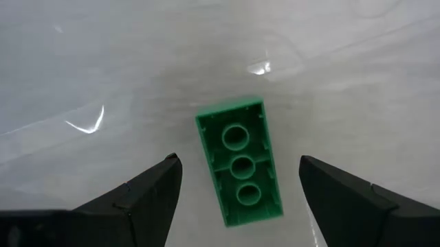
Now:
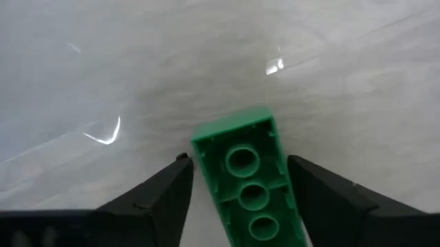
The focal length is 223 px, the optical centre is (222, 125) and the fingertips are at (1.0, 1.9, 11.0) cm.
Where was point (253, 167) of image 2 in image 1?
[243, 143]
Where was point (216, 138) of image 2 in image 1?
[215, 117]
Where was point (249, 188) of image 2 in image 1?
[240, 160]
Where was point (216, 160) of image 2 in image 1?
[214, 135]
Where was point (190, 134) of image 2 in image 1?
[192, 115]
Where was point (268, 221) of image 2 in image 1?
[252, 188]
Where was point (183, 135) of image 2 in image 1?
[185, 117]
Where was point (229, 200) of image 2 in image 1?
[222, 170]
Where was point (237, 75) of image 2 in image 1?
[229, 70]
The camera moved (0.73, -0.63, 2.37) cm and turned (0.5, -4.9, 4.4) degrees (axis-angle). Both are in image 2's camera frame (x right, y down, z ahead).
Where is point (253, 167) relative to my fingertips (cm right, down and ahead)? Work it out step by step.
Same point in image 1: (243, 143)
Lens distortion: small
Corrected for the turn = (243, 143) rotated by (-0.5, 4.9, -4.4) degrees = (264, 143)
Parallax in y = 143 - 167 = -24 px
Pixels from centre = 143 - 125 = 18 px
Depth = (focal length * move down - pixels from centre * move ahead) / parallax = (223 * (-0.63) - 18 * 2.37) / (-24) = (-140.49 - 42.66) / (-24) = -183.15 / (-24) = 7.6 cm
Right of the camera = (x - centre x) * depth / focal length = (253 - 222) * 7.6 / 223 = 1.1 cm
Down from the camera = (y - centre y) * depth / focal length = (167 - 125) * 7.6 / 223 = 1.4 cm
Offset = (right, down, depth) - fingertips = (1.1, 1.4, 7.6) - (1.0, 1.9, 11.0) = (0.1, -0.5, -3.4) cm
If I closed now, would that point be between the fingertips? maybe
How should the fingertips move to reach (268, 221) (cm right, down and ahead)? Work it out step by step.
Same point in image 1: (252, 188)
Lens distortion: small
Corrected for the turn = (252, 188) rotated by (-0.5, 4.9, -4.4) degrees = (277, 188)
Parallax in y = 188 - 221 = -33 px
Pixels from centre = 188 - 125 = 63 px
Depth = (focal length * move down - pixels from centre * move ahead) / parallax = (223 * (-0.63) - 63 * 2.37) / (-33) = (-140.49 - 149.31) / (-33) = -289.8 / (-33) = 8.8 cm
Right of the camera = (x - centre x) * depth / focal length = (268 - 222) * 8.8 / 223 = 1.8 cm
Down from the camera = (y - centre y) * depth / focal length = (221 - 125) * 8.8 / 223 = 3.8 cm
Offset = (right, down, depth) - fingertips = (1.8, 3.8, 8.8) - (1.0, 1.9, 11.0) = (0.8, 1.9, -2.2) cm
If I closed now, would that point be between the fingertips? maybe
